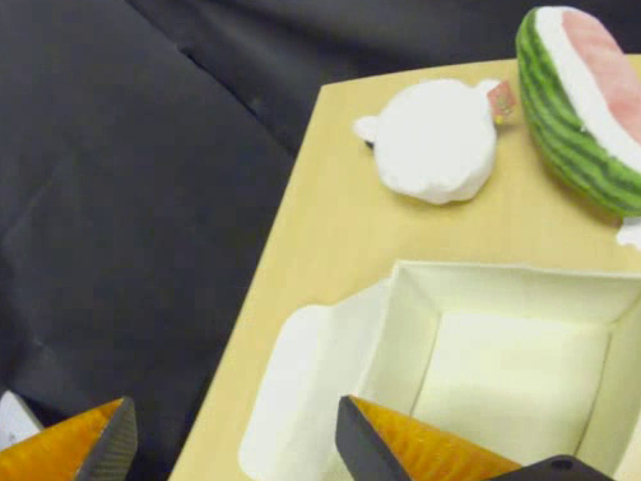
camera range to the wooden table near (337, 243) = 54.4 centimetres
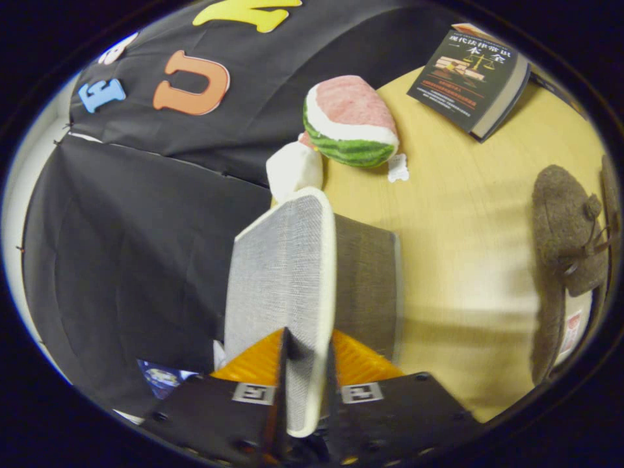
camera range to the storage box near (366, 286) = 20.2 centimetres
